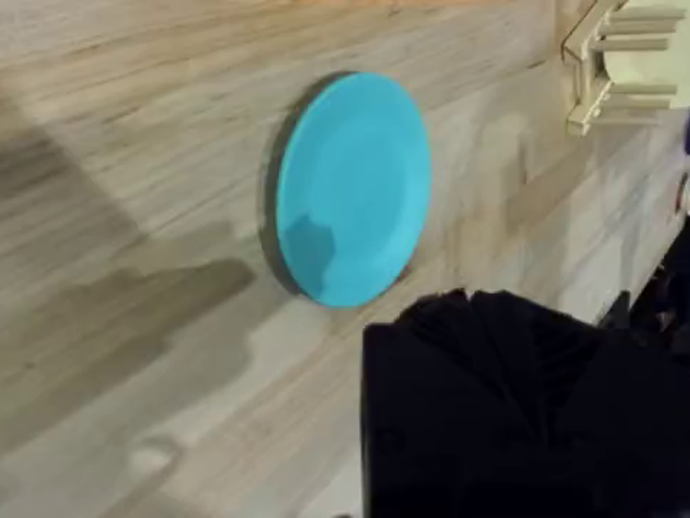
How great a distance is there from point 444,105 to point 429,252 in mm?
90

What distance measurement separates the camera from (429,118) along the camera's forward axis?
0.303 m

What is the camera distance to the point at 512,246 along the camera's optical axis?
43.3 centimetres

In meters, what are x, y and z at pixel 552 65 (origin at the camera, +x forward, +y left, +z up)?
(0.414, -0.164, 0.153)

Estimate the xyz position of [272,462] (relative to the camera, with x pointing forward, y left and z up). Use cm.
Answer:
(26.4, 3.7, -10.3)

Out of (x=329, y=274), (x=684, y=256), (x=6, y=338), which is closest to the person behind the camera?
(x=6, y=338)

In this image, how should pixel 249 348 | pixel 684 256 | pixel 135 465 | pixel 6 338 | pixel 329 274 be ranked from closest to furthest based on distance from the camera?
pixel 6 338 → pixel 135 465 → pixel 249 348 → pixel 329 274 → pixel 684 256

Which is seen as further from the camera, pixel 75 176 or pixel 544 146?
pixel 544 146

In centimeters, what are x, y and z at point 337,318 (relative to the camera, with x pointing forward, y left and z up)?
(27.9, 0.4, -3.2)

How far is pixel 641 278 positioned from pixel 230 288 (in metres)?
0.832

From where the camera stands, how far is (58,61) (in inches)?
6.12

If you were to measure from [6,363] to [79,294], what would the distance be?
2.9 cm

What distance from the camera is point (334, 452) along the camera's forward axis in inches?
11.93

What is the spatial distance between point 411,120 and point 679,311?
1745mm

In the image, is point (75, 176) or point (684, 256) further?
point (684, 256)

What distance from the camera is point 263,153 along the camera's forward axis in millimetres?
219

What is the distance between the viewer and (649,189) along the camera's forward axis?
75.3 centimetres

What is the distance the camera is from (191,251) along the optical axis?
20.3 cm

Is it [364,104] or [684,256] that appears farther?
[684,256]

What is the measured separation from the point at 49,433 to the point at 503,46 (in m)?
0.336

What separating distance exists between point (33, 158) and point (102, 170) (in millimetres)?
21

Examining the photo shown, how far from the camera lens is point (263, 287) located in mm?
235

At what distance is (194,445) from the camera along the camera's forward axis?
22.4 centimetres
